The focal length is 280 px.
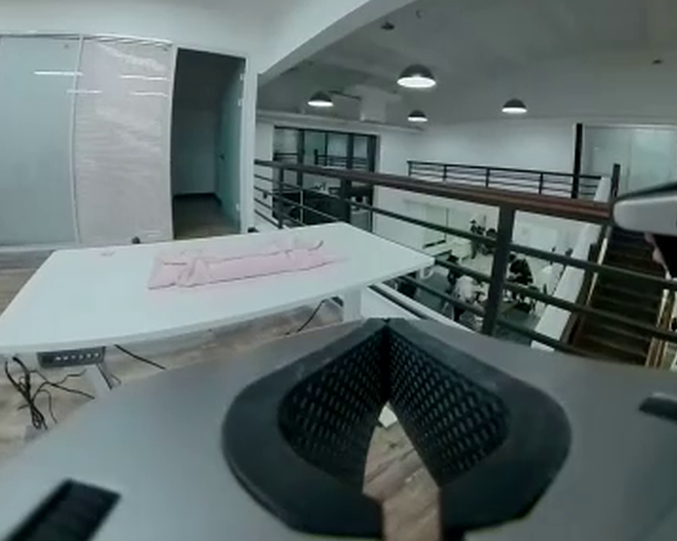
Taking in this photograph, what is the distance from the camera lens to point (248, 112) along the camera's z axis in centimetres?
310.5

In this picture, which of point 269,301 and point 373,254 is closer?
point 269,301

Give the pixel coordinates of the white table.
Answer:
[53, 301]

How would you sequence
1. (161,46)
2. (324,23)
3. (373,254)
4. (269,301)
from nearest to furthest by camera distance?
(269,301) → (373,254) → (324,23) → (161,46)

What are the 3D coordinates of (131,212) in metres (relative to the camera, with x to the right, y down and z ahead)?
(-2.379, -0.519, 2.959)

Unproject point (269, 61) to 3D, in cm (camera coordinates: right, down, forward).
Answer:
(-89.4, -232.0, 268.8)

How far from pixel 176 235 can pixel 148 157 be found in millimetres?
986

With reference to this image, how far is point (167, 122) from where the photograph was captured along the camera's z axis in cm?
276.1

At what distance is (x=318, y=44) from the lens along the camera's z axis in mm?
1993

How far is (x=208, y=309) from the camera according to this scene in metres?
0.63

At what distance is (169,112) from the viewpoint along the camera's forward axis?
2728 millimetres

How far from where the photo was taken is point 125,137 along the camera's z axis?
261.0 centimetres

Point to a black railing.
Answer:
[496, 269]

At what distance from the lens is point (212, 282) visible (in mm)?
727

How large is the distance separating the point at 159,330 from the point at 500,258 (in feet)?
3.86

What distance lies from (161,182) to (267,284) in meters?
3.10

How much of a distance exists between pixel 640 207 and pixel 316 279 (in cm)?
70.8

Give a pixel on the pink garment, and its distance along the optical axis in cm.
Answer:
[243,261], 79.5 cm

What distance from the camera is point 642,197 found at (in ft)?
0.46

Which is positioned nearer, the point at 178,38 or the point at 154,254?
the point at 154,254
